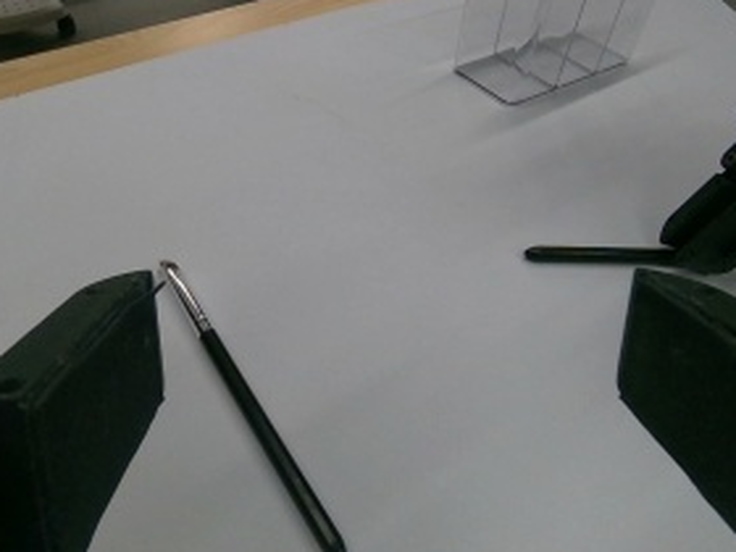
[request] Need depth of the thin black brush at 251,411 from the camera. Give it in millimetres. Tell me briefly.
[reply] The camera is separated from the thin black brush at 251,411 by 211 mm.
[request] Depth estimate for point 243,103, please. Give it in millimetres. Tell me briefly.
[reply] The depth of point 243,103 is 357 mm.
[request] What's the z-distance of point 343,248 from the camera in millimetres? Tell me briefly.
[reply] In camera coordinates, point 343,248 has a depth of 277 mm.
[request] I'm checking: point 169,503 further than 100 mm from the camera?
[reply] yep
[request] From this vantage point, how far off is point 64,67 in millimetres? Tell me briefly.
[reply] In this image, the depth of point 64,67 is roughly 410 mm.
